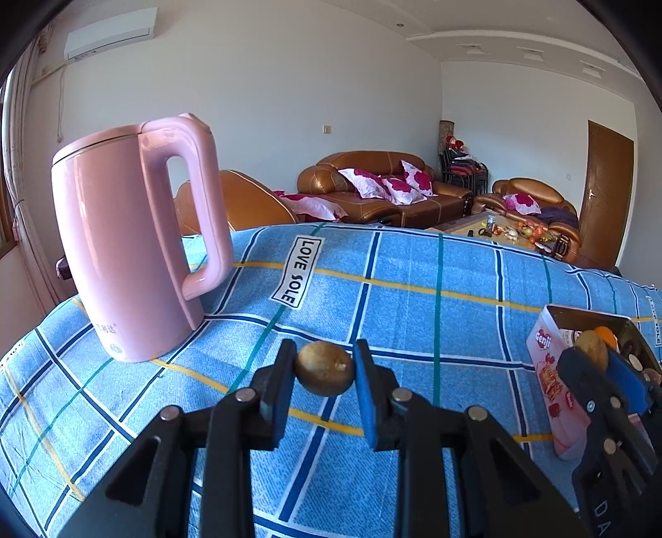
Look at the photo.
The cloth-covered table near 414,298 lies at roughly 25 centimeters from the camera.
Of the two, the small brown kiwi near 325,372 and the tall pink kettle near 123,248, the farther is the tall pink kettle.
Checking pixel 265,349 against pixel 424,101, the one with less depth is pixel 265,349.
